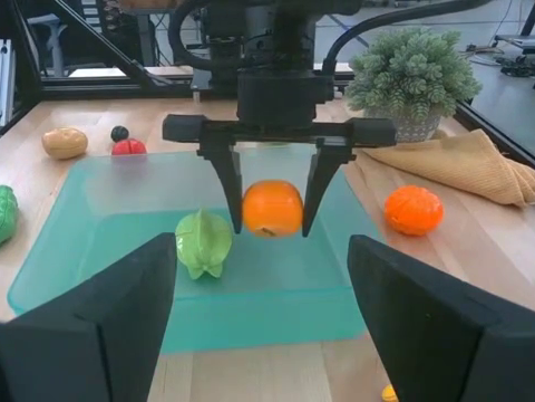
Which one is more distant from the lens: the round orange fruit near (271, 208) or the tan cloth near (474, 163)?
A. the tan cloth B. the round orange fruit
A. the tan cloth
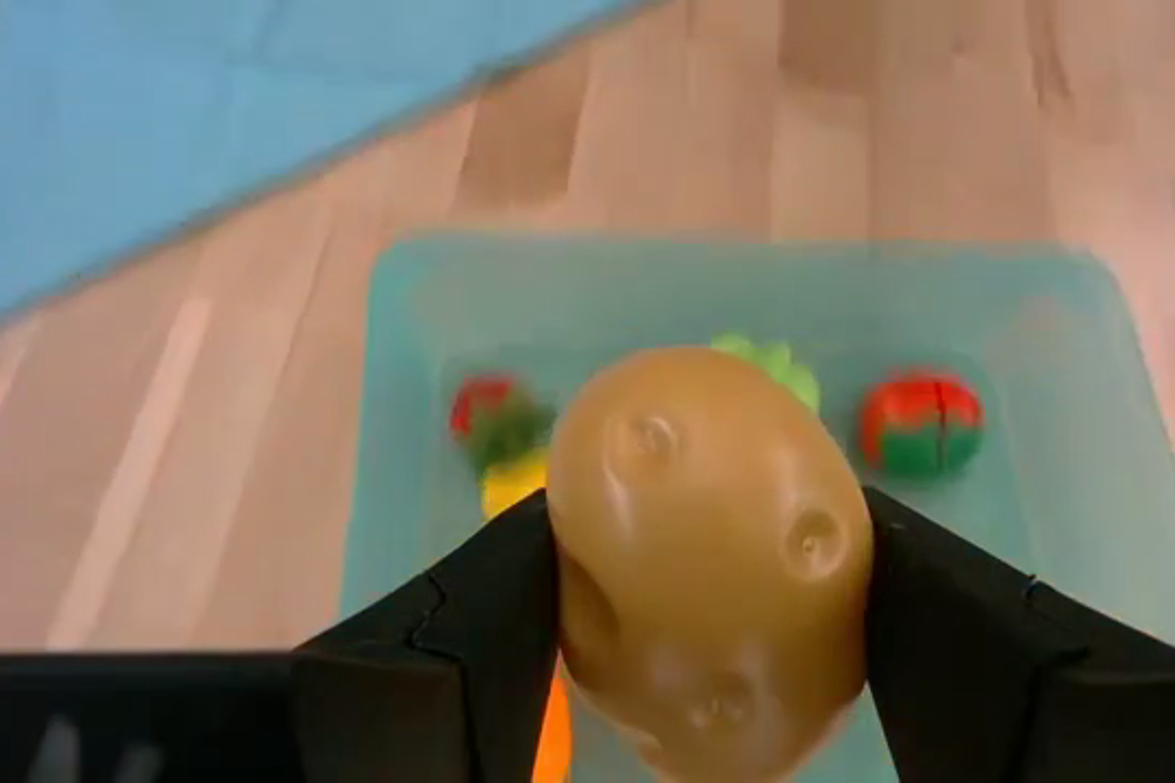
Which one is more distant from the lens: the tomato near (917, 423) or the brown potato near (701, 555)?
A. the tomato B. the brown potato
A. the tomato
